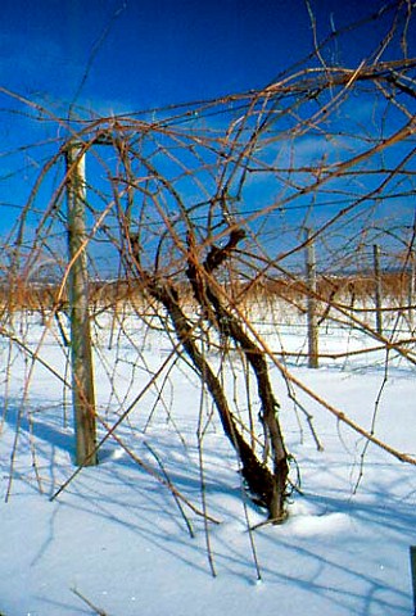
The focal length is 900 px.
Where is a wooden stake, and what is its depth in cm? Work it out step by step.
Pixel: (80, 313)
Endpoints: (72, 144), (85, 465)
Size in the image = √((85 - 72)² + (465 - 144)²) = 321 px
True size ≈ 165.0 cm
Depth = focal length · true size / size in the image = 900 · 165.0 / 321 = 462.6 cm
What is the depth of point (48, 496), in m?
4.24
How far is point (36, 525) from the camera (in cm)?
395.1
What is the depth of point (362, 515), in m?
3.84
